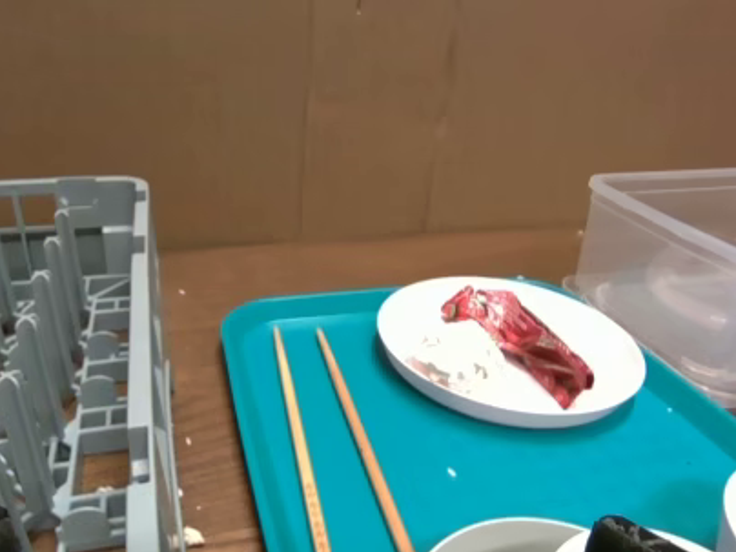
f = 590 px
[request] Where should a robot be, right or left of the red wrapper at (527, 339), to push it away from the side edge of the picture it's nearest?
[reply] Right
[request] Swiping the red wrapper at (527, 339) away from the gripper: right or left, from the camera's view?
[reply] Right
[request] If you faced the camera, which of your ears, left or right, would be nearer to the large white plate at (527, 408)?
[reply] Left
